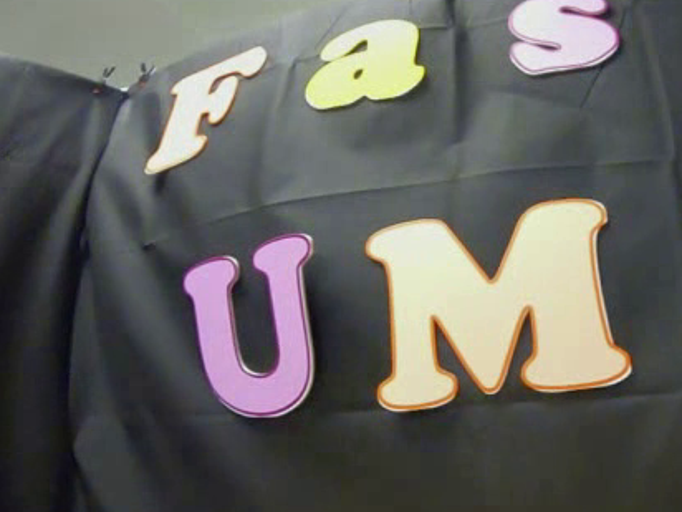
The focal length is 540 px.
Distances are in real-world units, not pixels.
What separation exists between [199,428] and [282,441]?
211mm

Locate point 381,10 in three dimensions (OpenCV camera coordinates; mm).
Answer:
(29, -751, 1310)

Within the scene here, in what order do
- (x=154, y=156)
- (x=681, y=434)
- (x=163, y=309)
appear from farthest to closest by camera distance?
(x=154, y=156), (x=163, y=309), (x=681, y=434)

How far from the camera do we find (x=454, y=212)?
2.890ft

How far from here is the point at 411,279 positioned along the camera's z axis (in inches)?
33.59

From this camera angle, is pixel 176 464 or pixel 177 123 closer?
pixel 176 464

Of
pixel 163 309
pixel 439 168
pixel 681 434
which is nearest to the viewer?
pixel 681 434

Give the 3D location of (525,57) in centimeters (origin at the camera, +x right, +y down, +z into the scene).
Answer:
(32.3, -48.2, 99.6)

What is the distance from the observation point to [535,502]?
0.65 m

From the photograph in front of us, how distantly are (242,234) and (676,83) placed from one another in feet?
2.87

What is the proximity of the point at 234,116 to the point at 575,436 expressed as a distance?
1.15m

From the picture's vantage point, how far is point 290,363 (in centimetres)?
90.7

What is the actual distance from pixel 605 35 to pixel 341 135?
575 millimetres

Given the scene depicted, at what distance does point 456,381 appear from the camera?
2.468 feet

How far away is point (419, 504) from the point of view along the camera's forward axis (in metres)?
0.73

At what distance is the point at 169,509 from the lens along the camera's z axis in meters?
1.00

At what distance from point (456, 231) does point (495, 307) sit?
17.2 centimetres

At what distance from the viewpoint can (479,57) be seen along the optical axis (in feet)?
3.43

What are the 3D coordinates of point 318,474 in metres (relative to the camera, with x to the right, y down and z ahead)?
(-0.056, 0.403, 0.831)

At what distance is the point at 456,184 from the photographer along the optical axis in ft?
2.98

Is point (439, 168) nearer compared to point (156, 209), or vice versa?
point (439, 168)

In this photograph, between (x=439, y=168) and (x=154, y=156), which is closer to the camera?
(x=439, y=168)
